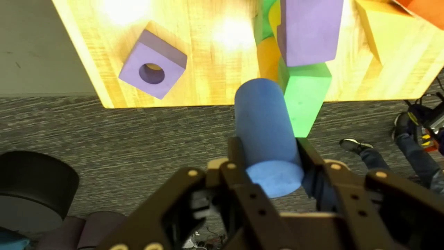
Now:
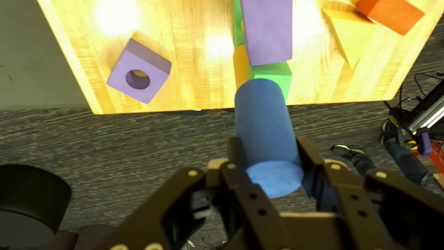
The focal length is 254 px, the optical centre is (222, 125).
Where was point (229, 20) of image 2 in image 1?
[251, 10]
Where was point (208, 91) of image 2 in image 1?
[225, 86]
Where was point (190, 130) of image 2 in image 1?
[198, 121]
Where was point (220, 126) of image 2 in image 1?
[228, 118]
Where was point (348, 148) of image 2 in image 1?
[357, 142]
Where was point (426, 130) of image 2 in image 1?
out of view
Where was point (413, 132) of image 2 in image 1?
[435, 131]
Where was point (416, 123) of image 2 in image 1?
[438, 121]
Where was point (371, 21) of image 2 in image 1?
[409, 14]
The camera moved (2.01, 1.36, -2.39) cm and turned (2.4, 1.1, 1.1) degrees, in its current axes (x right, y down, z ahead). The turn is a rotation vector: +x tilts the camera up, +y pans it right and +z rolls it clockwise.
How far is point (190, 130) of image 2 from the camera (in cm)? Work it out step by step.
Match in image 1: (198, 121)
Lens distortion: small
With the camera's turn undone = (198, 121) rotated by (-2.4, -1.1, -1.1) degrees = (193, 132)
Parallax in x = 193 - 190 = 3 px, too small to triangulate
Depth ≈ 216.6 cm
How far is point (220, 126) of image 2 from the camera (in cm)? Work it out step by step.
Match in image 1: (228, 118)
Lens distortion: small
With the camera's turn undone = (228, 118) rotated by (-2.4, -1.1, -1.1) degrees = (223, 129)
Parallax in x = 223 - 220 = 3 px, too small to triangulate
Depth ≈ 213.8 cm
